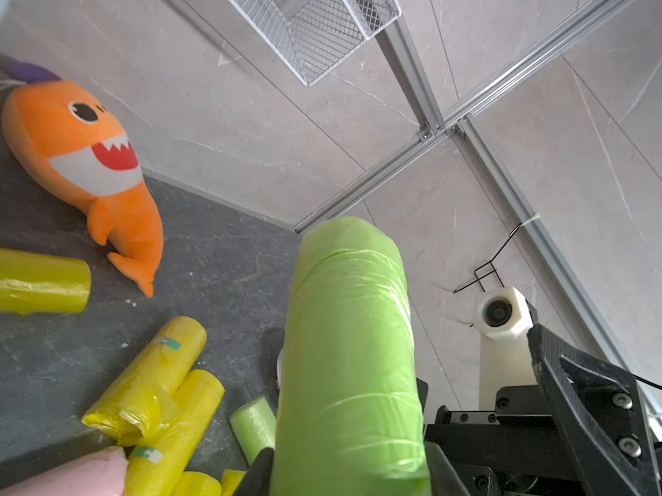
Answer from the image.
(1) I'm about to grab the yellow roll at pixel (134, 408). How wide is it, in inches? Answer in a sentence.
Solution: The physical width of the yellow roll at pixel (134, 408) comes out to 2.2 inches.
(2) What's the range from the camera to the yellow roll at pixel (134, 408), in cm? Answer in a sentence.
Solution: From where the picture was taken, the yellow roll at pixel (134, 408) is about 30.3 centimetres away.
